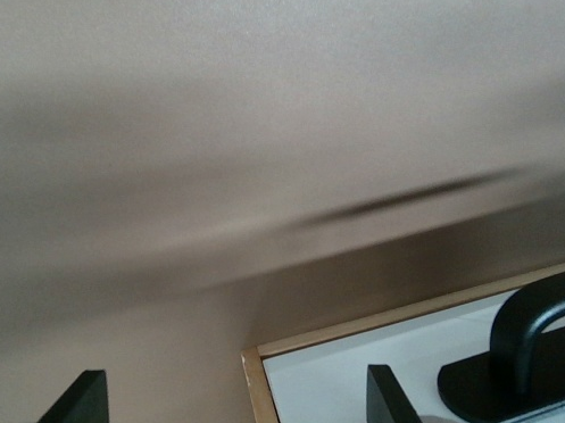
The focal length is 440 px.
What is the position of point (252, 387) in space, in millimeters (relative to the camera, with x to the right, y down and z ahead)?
(-19, 115, 287)

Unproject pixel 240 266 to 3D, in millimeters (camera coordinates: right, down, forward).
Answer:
(-28, 36, 287)

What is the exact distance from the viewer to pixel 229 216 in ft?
0.894

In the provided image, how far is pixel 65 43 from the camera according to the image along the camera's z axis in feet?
0.709

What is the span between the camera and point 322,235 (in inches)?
11.56

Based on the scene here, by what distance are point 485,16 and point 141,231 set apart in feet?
0.802

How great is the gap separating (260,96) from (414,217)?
0.137m

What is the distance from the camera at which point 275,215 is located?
28.0 cm

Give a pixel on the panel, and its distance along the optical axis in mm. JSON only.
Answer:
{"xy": [332, 388], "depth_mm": 277}

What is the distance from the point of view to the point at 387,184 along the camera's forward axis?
0.957 feet

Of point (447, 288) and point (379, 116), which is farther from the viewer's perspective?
point (447, 288)

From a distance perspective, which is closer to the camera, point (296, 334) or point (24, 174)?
point (24, 174)

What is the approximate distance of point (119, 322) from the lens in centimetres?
28.0

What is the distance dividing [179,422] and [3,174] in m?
0.211

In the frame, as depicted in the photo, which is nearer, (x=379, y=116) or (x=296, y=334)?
(x=379, y=116)

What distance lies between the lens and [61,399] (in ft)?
0.412

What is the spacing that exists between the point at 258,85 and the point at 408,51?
9.3 cm

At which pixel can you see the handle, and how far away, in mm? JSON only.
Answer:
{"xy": [545, 321], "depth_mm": 226}

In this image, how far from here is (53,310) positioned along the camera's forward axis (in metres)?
0.266
